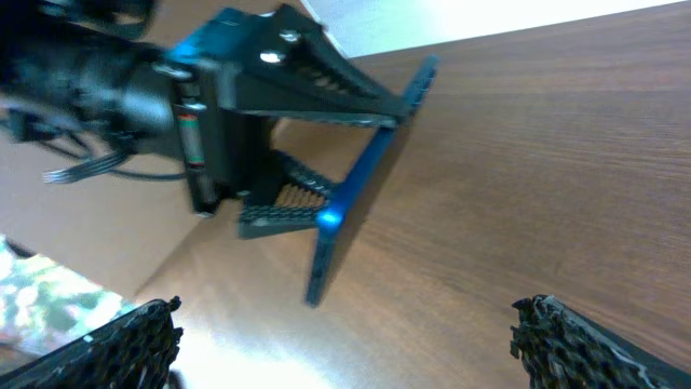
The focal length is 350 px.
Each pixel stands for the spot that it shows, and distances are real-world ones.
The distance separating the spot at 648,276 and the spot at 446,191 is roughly 0.21 m.
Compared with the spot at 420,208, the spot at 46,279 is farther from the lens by 1.47 m.
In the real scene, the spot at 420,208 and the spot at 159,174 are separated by 0.62 m, point to point.
